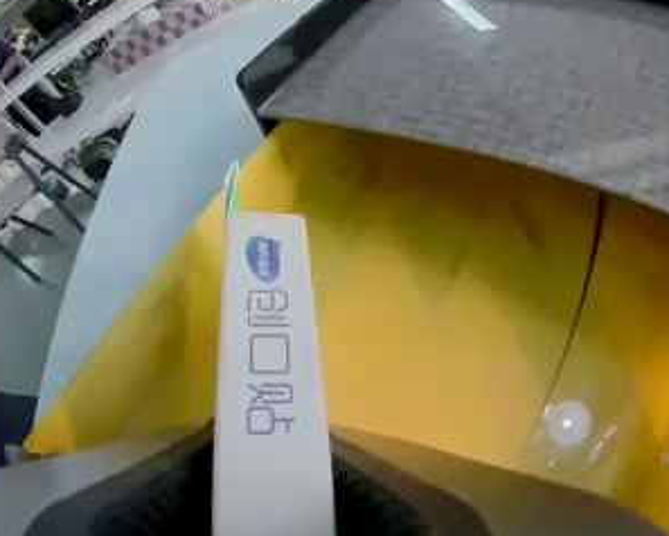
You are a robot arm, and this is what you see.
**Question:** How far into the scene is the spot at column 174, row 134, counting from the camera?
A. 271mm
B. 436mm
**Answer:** A

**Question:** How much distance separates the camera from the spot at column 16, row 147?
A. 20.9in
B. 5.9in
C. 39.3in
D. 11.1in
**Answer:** C

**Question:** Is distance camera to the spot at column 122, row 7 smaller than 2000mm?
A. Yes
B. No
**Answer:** A

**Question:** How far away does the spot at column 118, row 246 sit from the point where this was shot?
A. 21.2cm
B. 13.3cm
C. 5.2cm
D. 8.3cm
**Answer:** A

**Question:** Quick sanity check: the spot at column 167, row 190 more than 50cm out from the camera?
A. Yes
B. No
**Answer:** B

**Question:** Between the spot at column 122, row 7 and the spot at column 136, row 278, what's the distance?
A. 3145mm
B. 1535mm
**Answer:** B

